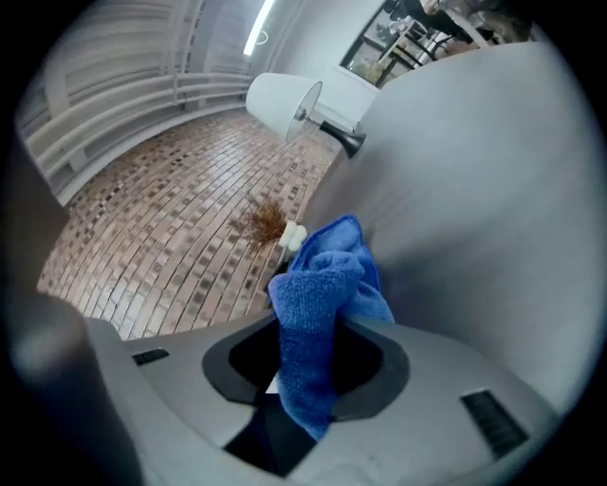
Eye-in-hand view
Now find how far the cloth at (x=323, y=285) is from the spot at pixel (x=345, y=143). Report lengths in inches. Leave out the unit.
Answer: 18.5
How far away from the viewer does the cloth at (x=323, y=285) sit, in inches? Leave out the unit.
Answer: 3.4
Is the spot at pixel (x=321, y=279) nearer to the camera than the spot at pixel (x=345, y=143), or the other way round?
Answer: spot at pixel (x=321, y=279)
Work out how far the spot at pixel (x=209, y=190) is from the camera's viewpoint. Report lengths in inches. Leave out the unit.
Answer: 30.9
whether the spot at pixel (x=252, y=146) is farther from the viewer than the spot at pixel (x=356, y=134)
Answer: yes
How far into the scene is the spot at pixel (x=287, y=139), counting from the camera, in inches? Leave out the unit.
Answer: 15.1
